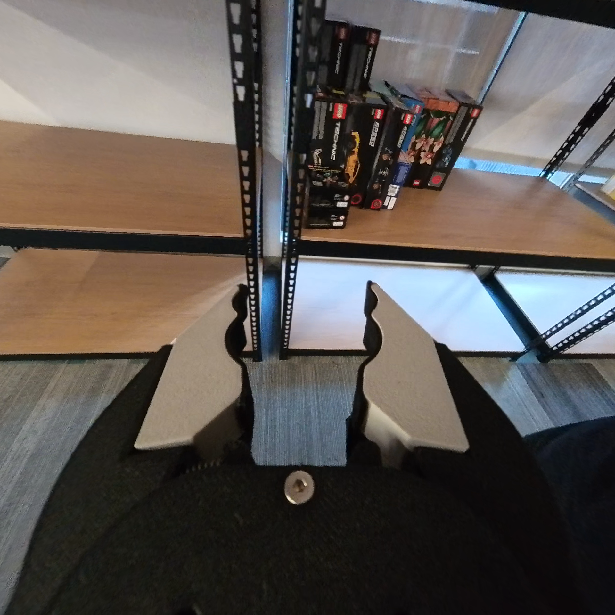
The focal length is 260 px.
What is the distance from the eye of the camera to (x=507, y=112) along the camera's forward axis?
109.2 centimetres

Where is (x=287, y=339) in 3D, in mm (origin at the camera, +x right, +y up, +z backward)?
(-84, -133, -1069)

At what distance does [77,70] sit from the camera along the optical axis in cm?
85.5

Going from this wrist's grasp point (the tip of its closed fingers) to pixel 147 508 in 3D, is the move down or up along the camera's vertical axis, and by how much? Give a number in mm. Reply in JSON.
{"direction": "down", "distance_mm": 51}

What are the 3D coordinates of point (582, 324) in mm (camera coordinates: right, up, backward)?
(1479, -94, -1386)

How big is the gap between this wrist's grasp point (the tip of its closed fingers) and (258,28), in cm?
107.6

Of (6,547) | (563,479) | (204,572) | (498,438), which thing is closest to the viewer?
(204,572)

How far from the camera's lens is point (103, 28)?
78.4 centimetres

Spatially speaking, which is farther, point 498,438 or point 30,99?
point 30,99

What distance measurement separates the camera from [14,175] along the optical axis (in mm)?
711

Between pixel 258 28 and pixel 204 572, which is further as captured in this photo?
pixel 258 28

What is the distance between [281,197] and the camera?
1236 mm

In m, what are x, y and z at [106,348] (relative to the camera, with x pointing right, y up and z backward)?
(-0.798, -0.165, -1.024)

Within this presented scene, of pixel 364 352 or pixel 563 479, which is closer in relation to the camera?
pixel 563 479

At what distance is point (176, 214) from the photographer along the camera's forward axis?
68.4cm

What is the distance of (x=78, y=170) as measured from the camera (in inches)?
30.09

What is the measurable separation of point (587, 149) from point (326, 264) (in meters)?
1.316

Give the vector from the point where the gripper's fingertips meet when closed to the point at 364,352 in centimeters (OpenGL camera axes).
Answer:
(26.8, -22.2, -104.5)

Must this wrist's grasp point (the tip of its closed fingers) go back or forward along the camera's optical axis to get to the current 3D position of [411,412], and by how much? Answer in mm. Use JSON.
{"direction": "back", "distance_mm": 85}

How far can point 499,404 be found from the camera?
117.0cm

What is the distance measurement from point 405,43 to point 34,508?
188.9 cm

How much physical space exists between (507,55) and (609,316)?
1.108 meters

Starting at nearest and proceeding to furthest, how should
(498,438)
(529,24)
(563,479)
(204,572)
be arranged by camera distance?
(204,572)
(498,438)
(563,479)
(529,24)

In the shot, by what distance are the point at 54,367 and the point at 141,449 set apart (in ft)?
4.618

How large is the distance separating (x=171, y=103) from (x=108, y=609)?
4.184 ft

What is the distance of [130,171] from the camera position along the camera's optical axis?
0.801 metres

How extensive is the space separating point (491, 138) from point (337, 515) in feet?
5.285
